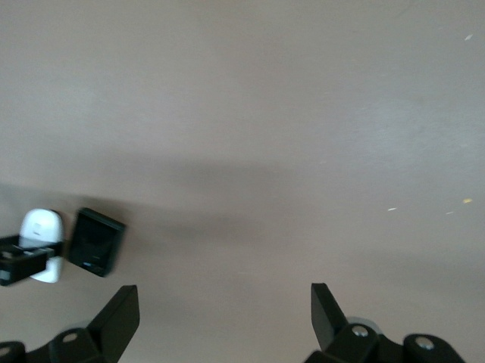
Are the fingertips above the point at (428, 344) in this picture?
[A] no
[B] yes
B
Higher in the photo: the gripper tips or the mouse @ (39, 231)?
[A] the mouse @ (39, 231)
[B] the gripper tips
A
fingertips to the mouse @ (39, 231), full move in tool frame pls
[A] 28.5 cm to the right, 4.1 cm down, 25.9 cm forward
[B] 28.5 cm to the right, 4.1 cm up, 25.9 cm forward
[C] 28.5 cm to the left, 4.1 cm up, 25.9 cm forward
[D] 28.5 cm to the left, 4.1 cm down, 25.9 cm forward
D
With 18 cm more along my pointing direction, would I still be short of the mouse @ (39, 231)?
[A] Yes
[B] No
A
